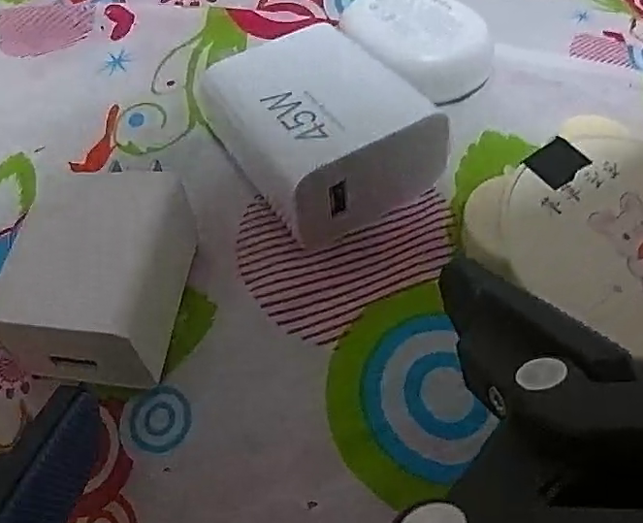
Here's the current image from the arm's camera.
Input: What's the range from the camera to the spot at pixel column 416, row 164? Use centimetres.
Output: 15.1 cm.
Input: What's the depth to the spot at pixel column 157, row 369? Use centimetres.
Output: I'd say 12.8 cm.
Input: How far back from the lens is the spot at pixel column 313, row 234? Use centimetres.
Output: I'd estimate 14.7 cm.
